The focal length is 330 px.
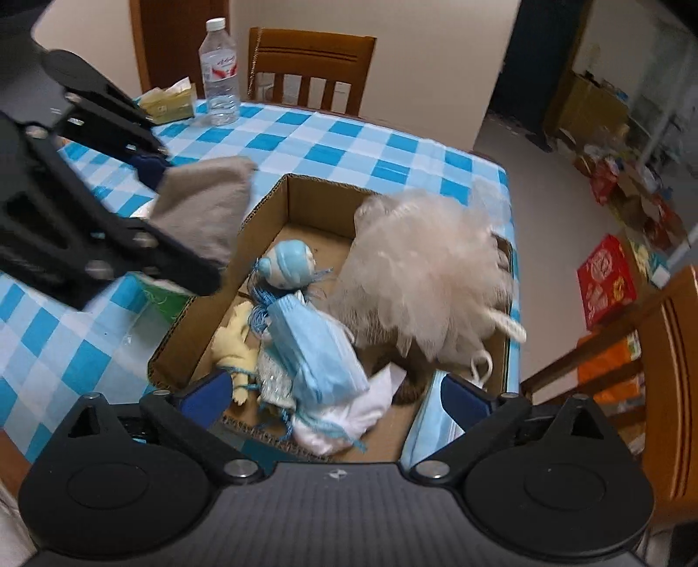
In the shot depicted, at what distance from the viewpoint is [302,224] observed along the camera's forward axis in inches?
14.64

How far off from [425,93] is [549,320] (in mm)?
1487

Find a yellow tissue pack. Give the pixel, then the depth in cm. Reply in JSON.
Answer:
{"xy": [168, 104], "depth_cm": 51.1}

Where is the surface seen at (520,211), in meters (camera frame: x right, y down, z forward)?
(1.109, -0.535, 1.712)

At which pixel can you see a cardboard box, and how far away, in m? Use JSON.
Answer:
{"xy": [305, 192], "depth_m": 0.334}

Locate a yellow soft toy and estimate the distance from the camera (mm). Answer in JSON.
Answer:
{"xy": [235, 344], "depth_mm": 256}

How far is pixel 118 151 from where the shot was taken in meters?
0.120

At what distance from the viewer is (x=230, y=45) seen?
410 millimetres

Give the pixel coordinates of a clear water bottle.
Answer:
[219, 73]

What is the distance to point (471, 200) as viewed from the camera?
0.777 feet

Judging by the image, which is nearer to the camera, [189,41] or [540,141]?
[189,41]

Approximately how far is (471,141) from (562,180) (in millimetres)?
1016

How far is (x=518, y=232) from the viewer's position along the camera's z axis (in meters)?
1.589

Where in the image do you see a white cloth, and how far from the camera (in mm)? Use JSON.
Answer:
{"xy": [349, 414], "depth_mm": 227}

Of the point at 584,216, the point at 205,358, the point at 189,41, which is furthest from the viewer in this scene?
the point at 584,216

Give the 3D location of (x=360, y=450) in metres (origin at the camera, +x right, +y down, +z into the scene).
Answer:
(0.017, 0.121, 0.239)

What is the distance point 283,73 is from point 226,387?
3.230ft

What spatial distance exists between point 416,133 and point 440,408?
6.861 ft

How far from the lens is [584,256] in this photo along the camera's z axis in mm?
1568

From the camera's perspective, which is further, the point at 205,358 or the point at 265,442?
the point at 205,358

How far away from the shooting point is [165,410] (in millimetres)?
80

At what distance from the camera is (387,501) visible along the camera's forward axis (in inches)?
2.03
